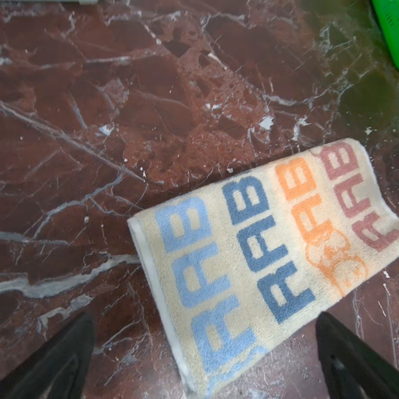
The fingertips would draw even with the striped towel at (267,248) after a forward move of 0.097 m.
To line the gripper up with the striped towel at (267,248), it needs to move 0.057 m right.
